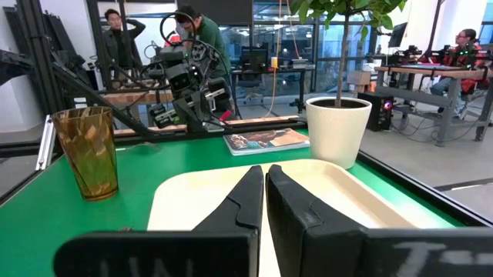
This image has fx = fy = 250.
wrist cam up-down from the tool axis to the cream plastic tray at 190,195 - 7.8 inches down
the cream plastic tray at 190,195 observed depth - 17.6 inches
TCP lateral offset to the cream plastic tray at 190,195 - 4.2 inches to the left
